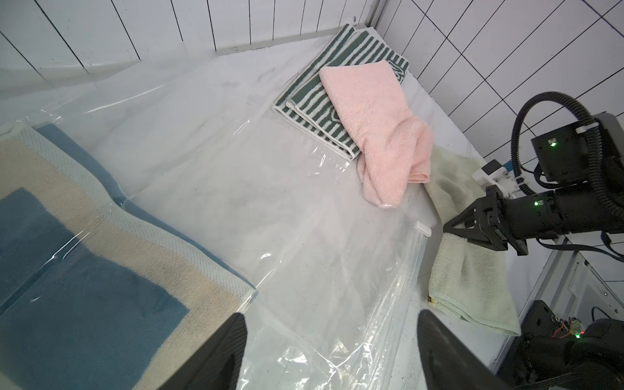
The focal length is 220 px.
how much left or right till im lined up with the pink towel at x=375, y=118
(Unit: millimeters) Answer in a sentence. With respect to the gripper tips, the lateral displacement of the pink towel at x=375, y=118 is 111mm to the right.
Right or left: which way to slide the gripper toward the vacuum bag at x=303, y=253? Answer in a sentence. To reach the vacuum bag at x=303, y=253, the hand has to go left.
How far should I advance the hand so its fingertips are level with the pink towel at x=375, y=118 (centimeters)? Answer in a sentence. Only counting the approach direction, the pink towel at x=375, y=118 is forward of the fingertip plane by 38.9cm.
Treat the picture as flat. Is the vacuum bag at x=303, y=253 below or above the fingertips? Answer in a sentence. The vacuum bag at x=303, y=253 appears above the fingertips in the picture.
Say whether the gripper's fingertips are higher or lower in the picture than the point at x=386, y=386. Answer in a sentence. In the picture, the gripper's fingertips appear higher than the point at x=386, y=386.
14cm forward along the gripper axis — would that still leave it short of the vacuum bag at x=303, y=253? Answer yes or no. yes
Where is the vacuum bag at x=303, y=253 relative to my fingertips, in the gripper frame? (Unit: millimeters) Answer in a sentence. The fingertips will meet the vacuum bag at x=303, y=253 after a gripper-frame move of 23mm to the left, 133mm down and 192mm forward.
